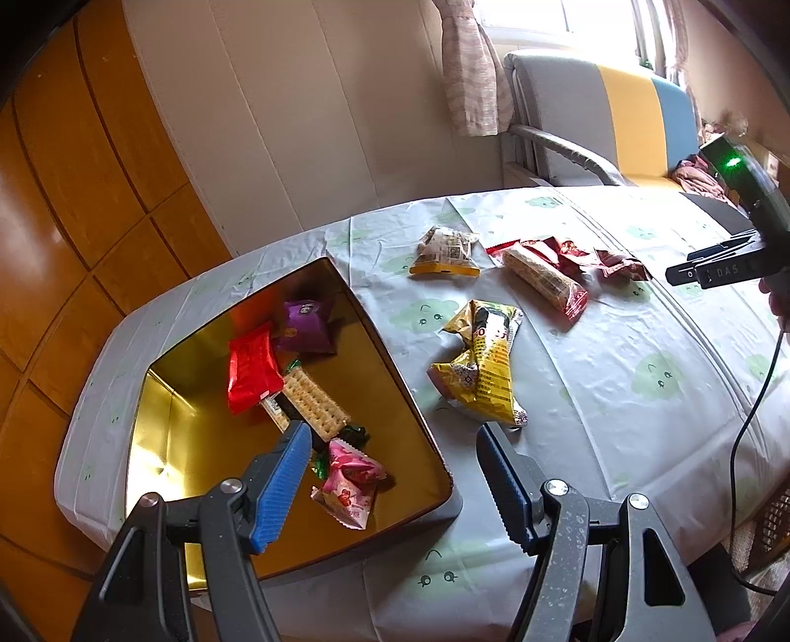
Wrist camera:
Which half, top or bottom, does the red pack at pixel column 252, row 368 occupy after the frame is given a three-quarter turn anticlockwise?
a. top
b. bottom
a.
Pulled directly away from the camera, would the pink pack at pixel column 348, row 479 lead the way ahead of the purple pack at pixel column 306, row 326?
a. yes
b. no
b.
